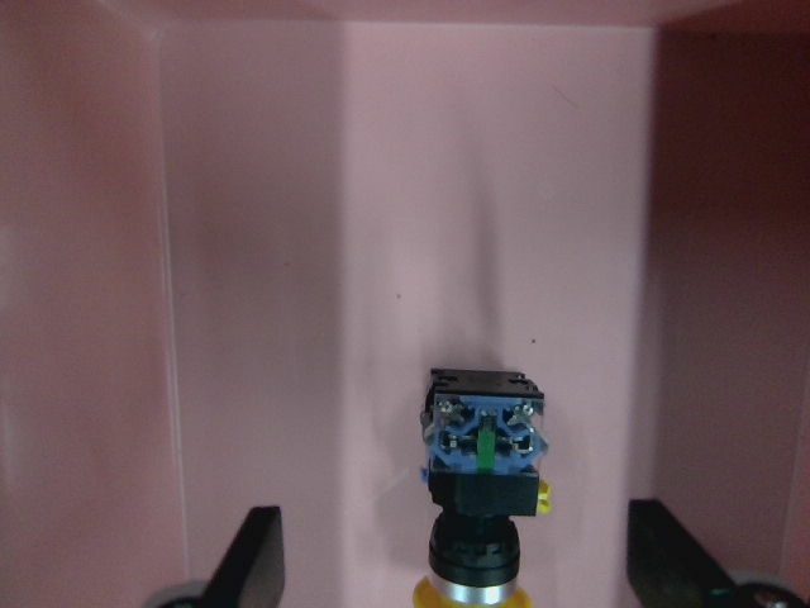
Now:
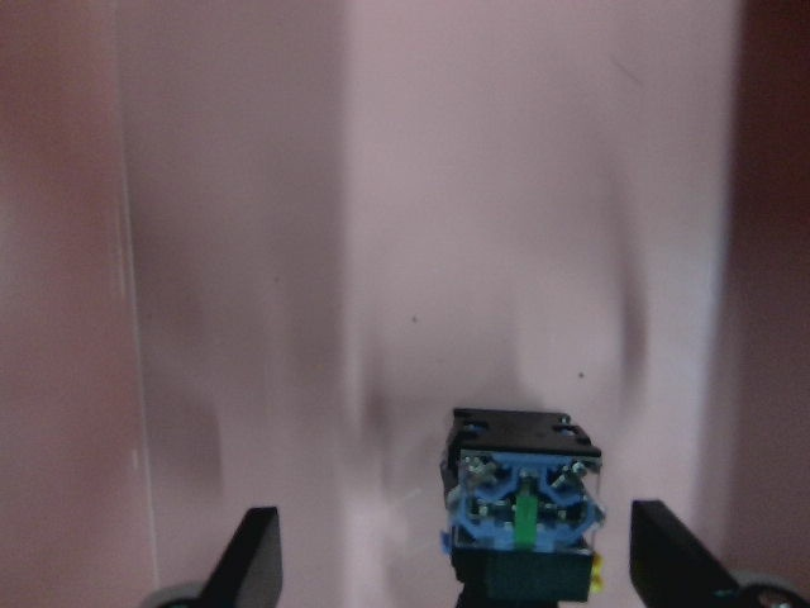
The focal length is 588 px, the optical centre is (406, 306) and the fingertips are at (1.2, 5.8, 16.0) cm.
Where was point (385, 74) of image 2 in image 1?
[376, 98]
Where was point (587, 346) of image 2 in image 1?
[538, 317]
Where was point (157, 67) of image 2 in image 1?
[193, 90]
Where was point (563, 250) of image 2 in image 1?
[518, 240]
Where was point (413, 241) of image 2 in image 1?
[398, 232]
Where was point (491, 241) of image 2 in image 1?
[460, 232]
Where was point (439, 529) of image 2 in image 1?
[420, 470]
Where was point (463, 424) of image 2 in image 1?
[437, 379]
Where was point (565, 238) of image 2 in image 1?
[519, 231]
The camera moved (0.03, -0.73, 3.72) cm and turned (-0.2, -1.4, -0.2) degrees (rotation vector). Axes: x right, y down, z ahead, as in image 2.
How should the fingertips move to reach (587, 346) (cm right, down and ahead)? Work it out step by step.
Same point in image 1: (538, 317)
Lens distortion: small
Corrected for the turn = (538, 317) rotated by (0.2, 1.4, 0.2) degrees = (553, 315)
Disparity in x = 553 − 587 = -34 px
Pixels from centre = 553 − 406 = 147 px
Depth = (focal length × move right − pixels from centre × move ahead) / disparity = (588 × 0.03 − 147 × 3.72) / (-34) = (17.64 − 546.84) / (-34) = -529.2 / (-34) = 15.6 cm
Right of the camera = (x − centre x) × depth / focal length = (587 − 406) × 15.6 / 588 = 4.8 cm
Down from the camera = (y − centre y) × depth / focal length = (346 − 306) × 15.6 / 588 = 1.1 cm
From the fingertips = (right, down, depth) − fingertips = (4.8, 1.1, 15.6) − (1.2, 5.8, 16.0) = (3.6, -4.7, -0.4) cm
Between the fingers? no
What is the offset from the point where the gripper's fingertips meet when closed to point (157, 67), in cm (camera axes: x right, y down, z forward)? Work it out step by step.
Same point in image 1: (193, 90)
Lens distortion: small
Corrected for the turn = (193, 90) rotated by (0.2, 1.4, 0.2) degrees = (210, 89)
Disparity in x = 210 − 157 = 53 px
Pixels from centre = 210 − 406 = -196 px
Depth = (focal length × move right − pixels from centre × move ahead) / disparity = (588 × 0.03 − (-196) × 3.72) / 53 = (17.64 − (-729.12)) / 53 = 746.76 / 53 = 14.1 cm
Right of the camera = (x − centre x) × depth / focal length = (157 − 406) × 14.1 / 588 = -6.0 cm
Down from the camera = (y − centre y) × depth / focal length = (67 − 306) × 14.1 / 588 = -5.7 cm
From the fingertips = (right, down, depth) − fingertips = (-6.0, -5.7, 14.1) − (1.2, 5.8, 16.0) = (-7.2, -11.5, -1.9) cm
Between the fingers? no
